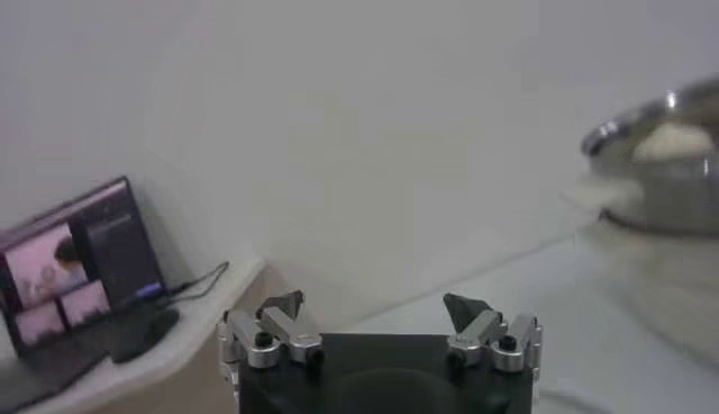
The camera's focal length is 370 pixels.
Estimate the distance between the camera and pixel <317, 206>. The distance between the lens and pixel <317, 206> is 705 millimeters.
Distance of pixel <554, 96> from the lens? By my estimate, pixel <554, 96> is 648 millimeters from the camera.
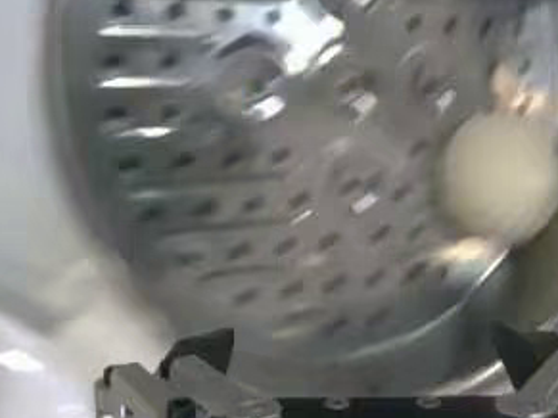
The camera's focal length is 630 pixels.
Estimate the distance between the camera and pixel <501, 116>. The distance between the lens and pixel <501, 116> is 335 millimeters.
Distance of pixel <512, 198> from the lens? By my estimate, pixel <512, 198> is 328 millimeters from the camera.
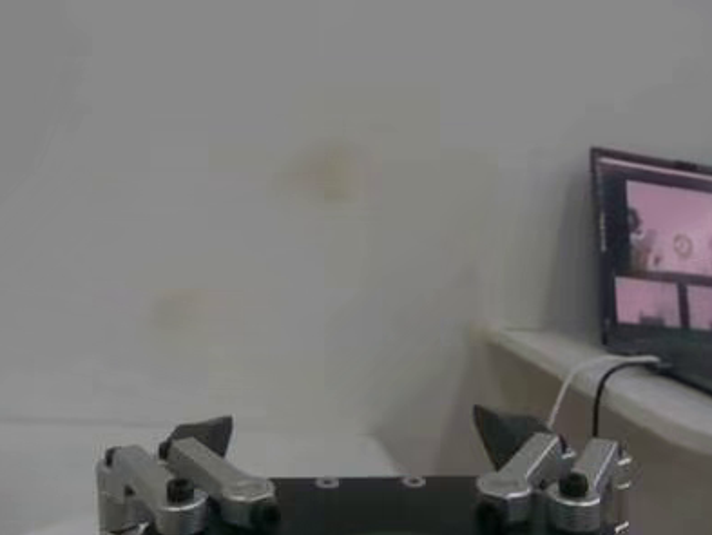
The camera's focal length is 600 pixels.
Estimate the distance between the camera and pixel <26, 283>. The distance between the lens and pixel <26, 283> is 634 millimeters.
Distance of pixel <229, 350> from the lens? By my estimate, pixel <229, 350> is 700 millimeters from the camera.
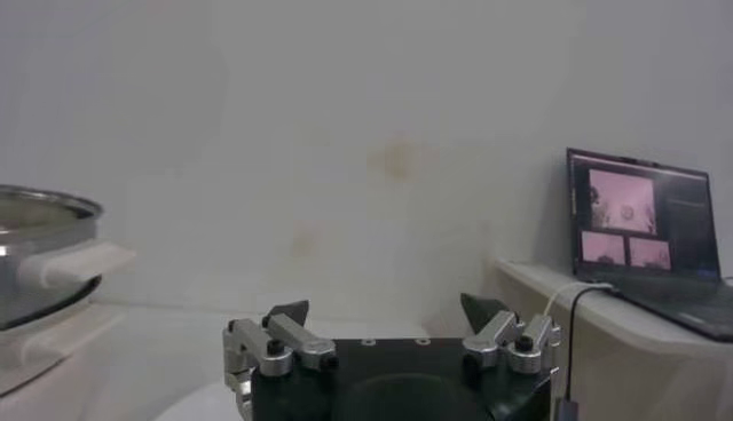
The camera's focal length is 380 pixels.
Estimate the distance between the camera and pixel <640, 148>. The distance between the lens and pixel <640, 148> is 825 millimeters.
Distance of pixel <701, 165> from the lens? By my estimate, pixel <701, 165> is 865 millimeters from the camera.
